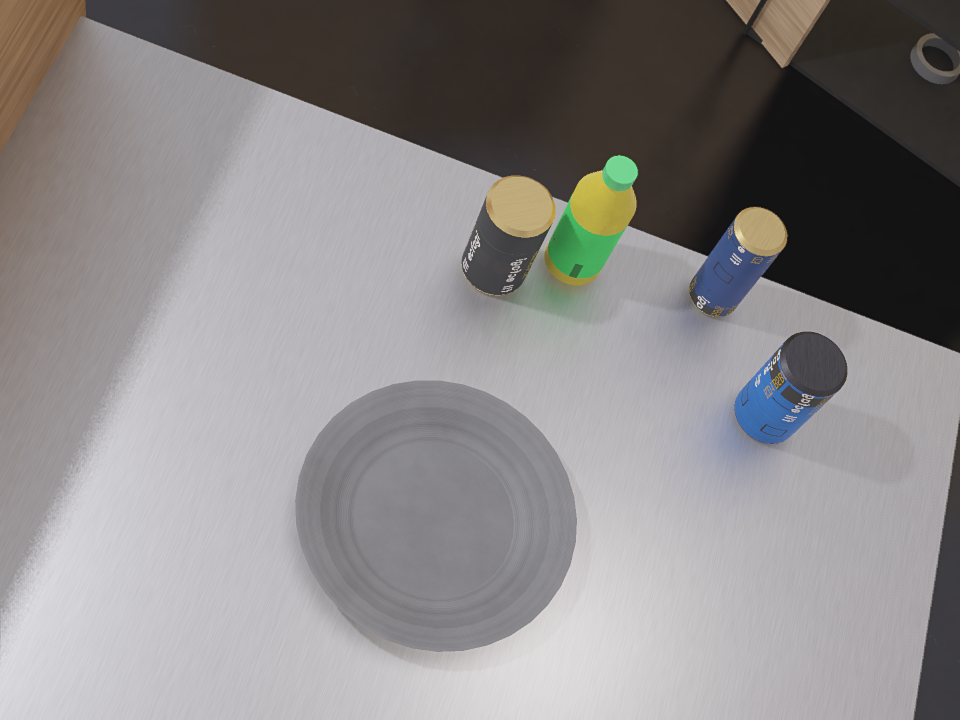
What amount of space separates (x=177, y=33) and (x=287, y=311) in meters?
1.154

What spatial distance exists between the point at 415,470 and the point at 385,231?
0.833ft

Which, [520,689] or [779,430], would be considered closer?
[520,689]

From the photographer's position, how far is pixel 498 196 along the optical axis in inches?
51.70

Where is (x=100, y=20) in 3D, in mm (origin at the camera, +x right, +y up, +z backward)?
(-617, 552, -2330)

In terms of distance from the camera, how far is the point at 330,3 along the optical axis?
244.3cm

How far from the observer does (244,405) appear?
1304 mm

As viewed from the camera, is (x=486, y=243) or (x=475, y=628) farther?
(x=486, y=243)

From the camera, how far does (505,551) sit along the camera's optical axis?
1292 mm

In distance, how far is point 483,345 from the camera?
4.536 ft

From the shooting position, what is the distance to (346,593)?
1.229 m

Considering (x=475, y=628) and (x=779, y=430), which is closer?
(x=475, y=628)

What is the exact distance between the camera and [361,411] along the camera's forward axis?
4.274 ft

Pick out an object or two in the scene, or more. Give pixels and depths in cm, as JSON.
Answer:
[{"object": "can", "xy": [508, 234], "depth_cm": 130.5}]

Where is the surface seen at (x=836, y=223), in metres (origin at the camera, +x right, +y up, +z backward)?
(0.614, 0.235, -2.467)

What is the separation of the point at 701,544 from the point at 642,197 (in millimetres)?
1156

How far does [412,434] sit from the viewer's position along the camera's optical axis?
1.319 m

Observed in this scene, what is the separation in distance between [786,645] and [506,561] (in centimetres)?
27.1
